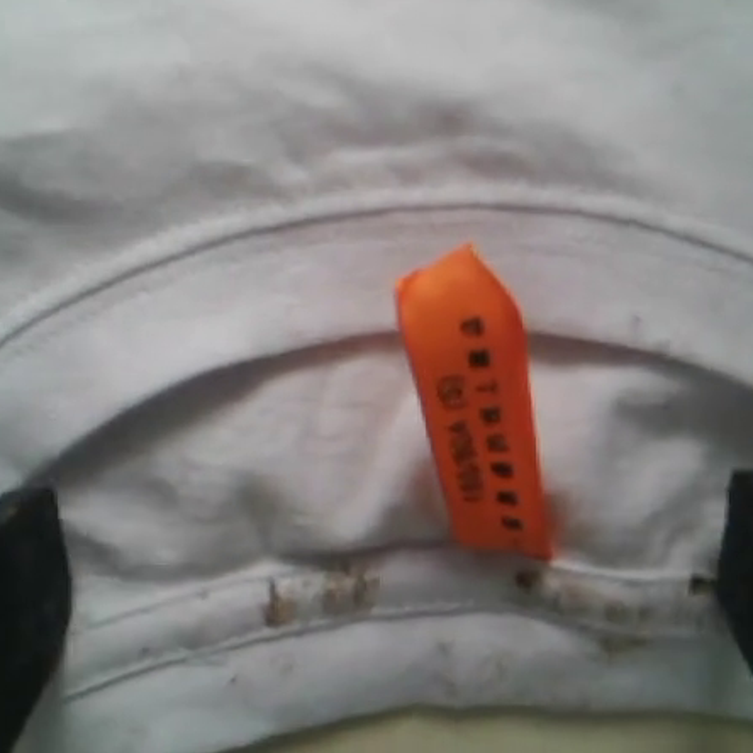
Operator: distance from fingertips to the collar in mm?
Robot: 12 mm away.
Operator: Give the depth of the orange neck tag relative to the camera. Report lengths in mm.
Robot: I'd estimate 104 mm.
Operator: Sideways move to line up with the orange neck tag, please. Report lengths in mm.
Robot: 10 mm to the right, more or less.
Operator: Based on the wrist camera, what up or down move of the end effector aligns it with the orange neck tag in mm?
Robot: The orange neck tag is 25 mm up.
